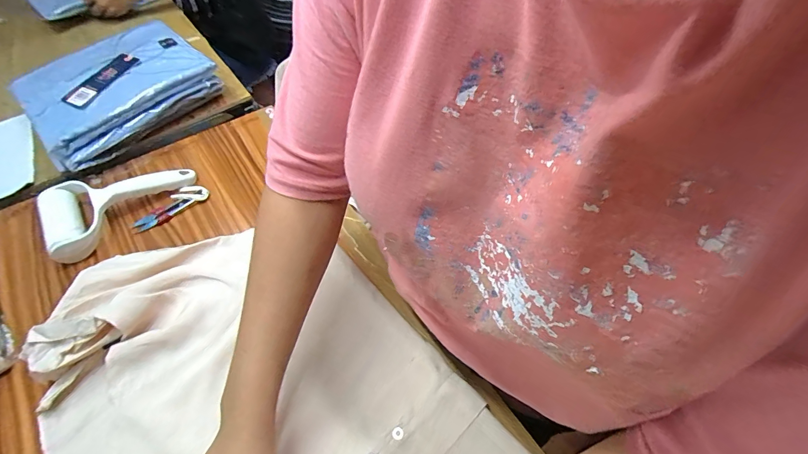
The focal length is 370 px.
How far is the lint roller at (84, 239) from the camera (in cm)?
52.1
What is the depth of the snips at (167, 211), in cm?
53.2
